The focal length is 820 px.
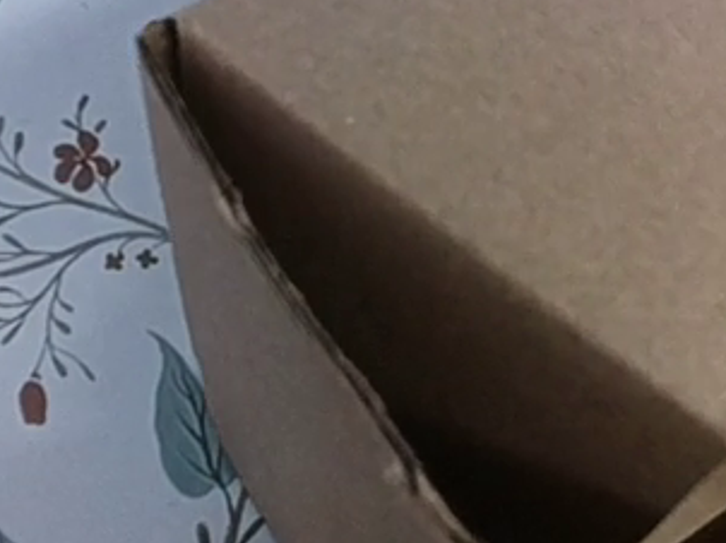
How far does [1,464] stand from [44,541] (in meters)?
0.016

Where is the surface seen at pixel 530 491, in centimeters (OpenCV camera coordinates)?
(1.4, 1.9, 6.9)

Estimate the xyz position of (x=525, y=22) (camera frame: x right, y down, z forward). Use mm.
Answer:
(14, -22, 70)

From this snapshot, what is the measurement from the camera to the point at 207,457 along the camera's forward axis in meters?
0.153

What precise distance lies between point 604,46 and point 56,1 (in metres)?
0.146

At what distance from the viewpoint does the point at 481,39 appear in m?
0.068

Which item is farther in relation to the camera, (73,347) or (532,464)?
(73,347)

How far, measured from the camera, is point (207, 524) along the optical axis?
0.149 m

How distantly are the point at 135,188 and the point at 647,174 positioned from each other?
0.418ft

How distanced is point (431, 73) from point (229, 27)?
18 millimetres

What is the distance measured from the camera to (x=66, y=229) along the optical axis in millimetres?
159

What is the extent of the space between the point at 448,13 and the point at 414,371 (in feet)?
0.105

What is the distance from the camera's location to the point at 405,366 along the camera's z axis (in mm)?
72

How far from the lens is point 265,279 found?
0.228ft

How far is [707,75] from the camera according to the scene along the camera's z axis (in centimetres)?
6.6

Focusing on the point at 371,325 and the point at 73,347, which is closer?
the point at 371,325

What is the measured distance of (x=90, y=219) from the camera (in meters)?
0.161

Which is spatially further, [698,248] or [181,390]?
[181,390]

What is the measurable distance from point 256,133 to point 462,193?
0.020 meters

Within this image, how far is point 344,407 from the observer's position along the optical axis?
0.068 meters

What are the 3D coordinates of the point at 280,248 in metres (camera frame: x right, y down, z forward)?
(-0.008, -0.002, 0.077)

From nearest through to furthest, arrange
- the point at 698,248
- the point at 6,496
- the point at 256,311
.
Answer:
the point at 698,248
the point at 256,311
the point at 6,496

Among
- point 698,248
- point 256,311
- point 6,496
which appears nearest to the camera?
point 698,248
